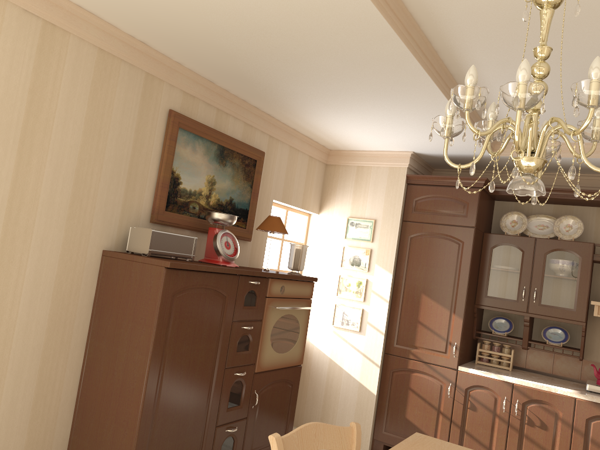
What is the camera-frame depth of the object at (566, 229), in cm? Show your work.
Edges: (553, 227), (583, 227)
Physical size across the view ≈ 24.1 cm
Apparent size = 583 − 553 = 30 px
Focal length ≈ 520 px
Depth = focal length × physical size / apparent size = 520 × 24.1 / 30 = 417.7 cm
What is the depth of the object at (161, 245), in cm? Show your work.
Edges: (127, 240), (195, 250)
Physical size across the view ≈ 39.1 cm
Apparent size = √((195 − 127)² + (250 − 240)²) = 69 px
Depth = focal length × physical size / apparent size = 520 × 39.1 / 69 = 294.7 cm
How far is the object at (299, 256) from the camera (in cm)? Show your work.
Edges: (299, 244), (294, 271)
Physical size across the view ≈ 20.1 cm
Apparent size = √((299 − 294)² + (271 − 244)²) = 27 px
Depth = focal length × physical size / apparent size = 520 × 20.1 / 27 = 387.1 cm
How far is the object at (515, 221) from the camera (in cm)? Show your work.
Edges: (499, 223), (527, 223)
Physical size across the view ≈ 22.8 cm
Apparent size = 527 − 499 = 28 px
Depth = focal length × physical size / apparent size = 520 × 22.8 / 28 = 423.4 cm
